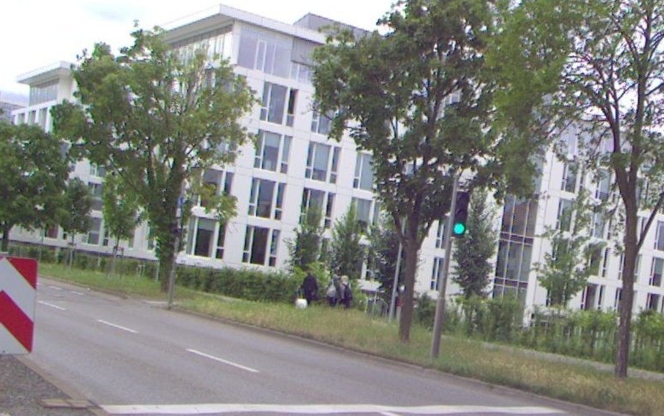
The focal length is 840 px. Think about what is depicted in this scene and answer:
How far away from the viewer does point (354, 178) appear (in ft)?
227

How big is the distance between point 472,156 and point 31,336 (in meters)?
15.3

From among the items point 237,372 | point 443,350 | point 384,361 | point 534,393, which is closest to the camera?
point 534,393

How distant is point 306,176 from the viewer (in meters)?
67.8

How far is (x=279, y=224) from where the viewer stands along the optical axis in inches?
2634

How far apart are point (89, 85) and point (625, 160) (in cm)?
2793

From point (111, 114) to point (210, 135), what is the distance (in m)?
4.64

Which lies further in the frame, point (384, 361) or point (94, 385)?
point (384, 361)

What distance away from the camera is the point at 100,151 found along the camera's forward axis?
35530 millimetres

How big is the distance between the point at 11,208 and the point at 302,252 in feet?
76.4

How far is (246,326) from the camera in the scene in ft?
75.4

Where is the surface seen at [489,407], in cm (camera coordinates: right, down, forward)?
(225, 272, 1164)

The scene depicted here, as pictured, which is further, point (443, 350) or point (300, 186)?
point (300, 186)

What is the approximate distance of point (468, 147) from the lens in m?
17.9

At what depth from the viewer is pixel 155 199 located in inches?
1456

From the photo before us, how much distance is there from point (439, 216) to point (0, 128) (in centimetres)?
5793

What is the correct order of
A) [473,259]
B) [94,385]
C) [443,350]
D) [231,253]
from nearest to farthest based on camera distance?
[94,385] < [443,350] < [473,259] < [231,253]

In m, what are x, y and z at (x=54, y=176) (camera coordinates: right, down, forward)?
(-21.73, -2.12, 72.92)

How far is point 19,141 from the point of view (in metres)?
70.8

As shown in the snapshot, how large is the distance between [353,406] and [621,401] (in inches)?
157

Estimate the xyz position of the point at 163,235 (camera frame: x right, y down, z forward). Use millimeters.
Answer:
(-7003, 1230, 37532)

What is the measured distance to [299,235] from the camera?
201 ft

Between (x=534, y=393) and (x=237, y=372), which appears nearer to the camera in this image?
(x=534, y=393)
